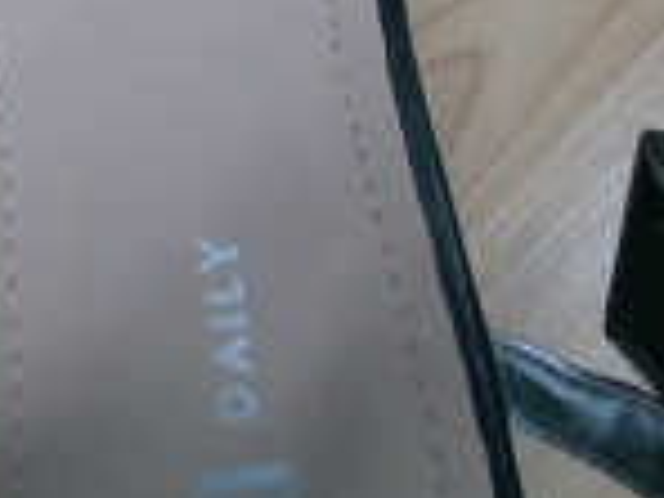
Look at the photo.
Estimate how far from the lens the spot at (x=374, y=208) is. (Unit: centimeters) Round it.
9 cm.

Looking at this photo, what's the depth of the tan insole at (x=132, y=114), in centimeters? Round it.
9 cm.

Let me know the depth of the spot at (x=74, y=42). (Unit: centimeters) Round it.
9 cm.

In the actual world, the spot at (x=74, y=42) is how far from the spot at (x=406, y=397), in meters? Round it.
0.05 m.

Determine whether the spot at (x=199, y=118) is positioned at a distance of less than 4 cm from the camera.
No.

